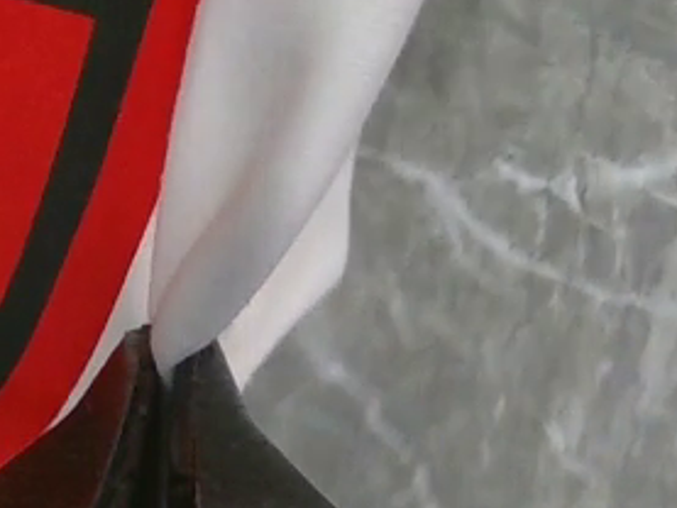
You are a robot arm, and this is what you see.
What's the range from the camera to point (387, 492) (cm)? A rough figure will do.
about 23 centimetres
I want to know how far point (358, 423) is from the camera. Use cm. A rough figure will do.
about 22 centimetres
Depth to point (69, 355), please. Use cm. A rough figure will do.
about 20 centimetres
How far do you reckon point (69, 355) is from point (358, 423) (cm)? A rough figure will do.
about 7 centimetres
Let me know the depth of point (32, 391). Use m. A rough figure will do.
about 0.20 metres
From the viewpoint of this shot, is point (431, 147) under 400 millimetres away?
yes
